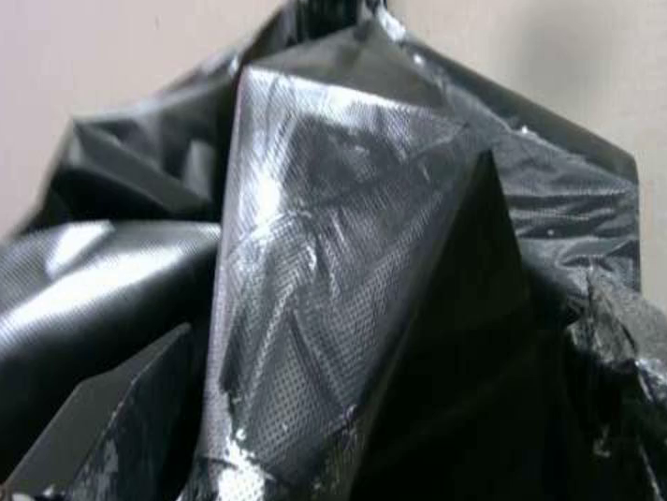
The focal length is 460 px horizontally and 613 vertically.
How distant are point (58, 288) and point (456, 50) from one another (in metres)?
0.209

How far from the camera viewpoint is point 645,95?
210mm

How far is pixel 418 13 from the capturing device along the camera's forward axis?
0.842ft

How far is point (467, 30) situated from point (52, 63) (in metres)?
0.351

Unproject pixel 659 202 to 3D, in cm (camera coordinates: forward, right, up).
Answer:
(20.8, 15.2, 1.7)

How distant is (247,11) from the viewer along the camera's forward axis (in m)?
0.306

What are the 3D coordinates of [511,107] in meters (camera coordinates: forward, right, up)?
(0.187, 0.073, 0.044)

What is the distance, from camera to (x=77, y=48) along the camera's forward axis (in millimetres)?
384

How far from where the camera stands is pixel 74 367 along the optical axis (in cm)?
11.9

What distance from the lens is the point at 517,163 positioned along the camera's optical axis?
0.174 meters

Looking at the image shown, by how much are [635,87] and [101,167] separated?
0.763 feet

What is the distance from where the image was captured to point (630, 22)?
0.213 m

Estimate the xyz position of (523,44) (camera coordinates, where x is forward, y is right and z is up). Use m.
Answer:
(0.234, 0.097, 0.079)

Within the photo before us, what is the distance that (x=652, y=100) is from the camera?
20.9 cm

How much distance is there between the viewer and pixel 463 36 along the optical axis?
9.72 inches

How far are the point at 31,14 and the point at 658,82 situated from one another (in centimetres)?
47.6
